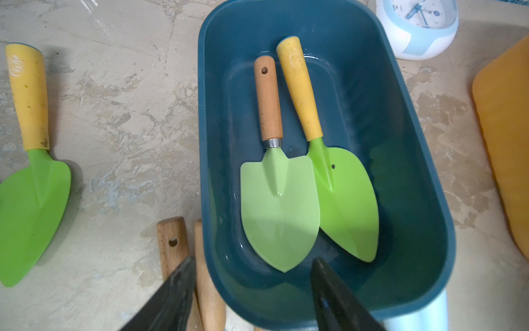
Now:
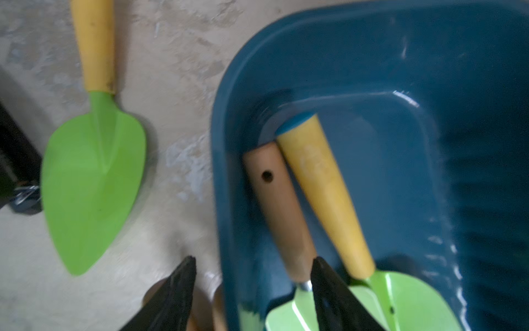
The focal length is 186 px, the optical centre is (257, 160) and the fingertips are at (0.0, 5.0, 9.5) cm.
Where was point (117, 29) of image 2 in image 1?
[51, 105]
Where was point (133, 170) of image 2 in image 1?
[61, 199]
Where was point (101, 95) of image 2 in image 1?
[37, 151]
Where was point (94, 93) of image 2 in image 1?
[32, 150]
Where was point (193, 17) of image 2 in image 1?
[107, 89]
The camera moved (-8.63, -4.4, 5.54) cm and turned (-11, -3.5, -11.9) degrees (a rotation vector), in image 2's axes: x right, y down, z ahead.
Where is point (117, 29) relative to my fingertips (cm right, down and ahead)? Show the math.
Match in image 1: (51, 105)
Lens distortion: small
With the camera's turn undone = (51, 105) rotated by (11, 3.5, 11.9) degrees = (76, 25)
Parallax in x = 76 − 117 = -41 px
Pixels from centre = 76 − 257 = -181 px
Depth = (focal length × move right − pixels from centre × move ahead) / parallax = (186 × (-8.63) − (-181) × 5.54) / (-41) = (-1605.18 − (-1002.74)) / (-41) = -602.44 / (-41) = 14.7 cm
Right of the camera ≈ -11.1 cm
Down from the camera ≈ -9.8 cm
From the fingertips = (right, down, depth) − fingertips = (-11.1, -9.8, 14.7) − (0.0, 5.0, 9.5) = (-11.1, -14.8, 5.2) cm
Would closing now pinch that exact spot? no
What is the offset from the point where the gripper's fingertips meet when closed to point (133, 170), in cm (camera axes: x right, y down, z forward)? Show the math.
Match in image 1: (61, 199)
Lens distortion: small
With the camera's turn undone = (61, 199) rotated by (11, 3.5, 11.9) degrees = (84, 124)
Parallax in x = 84 − 133 = -49 px
Pixels from centre = 84 − 257 = -173 px
Depth = (focal length × move right − pixels from centre × move ahead) / parallax = (186 × (-8.63) − (-173) × 5.54) / (-49) = (-1605.18 − (-958.42)) / (-49) = -646.76 / (-49) = 13.2 cm
Right of the camera = (x − centre x) × depth / focal length = (133 − 257) × 13.2 / 186 = -8.8 cm
Down from the camera = (y − centre y) × depth / focal length = (170 − 160) × 13.2 / 186 = 0.7 cm
From the fingertips = (right, down, depth) − fingertips = (-8.8, 0.7, 13.2) − (0.0, 5.0, 9.5) = (-8.8, -4.3, 3.7) cm
Would closing now pinch that exact spot? no
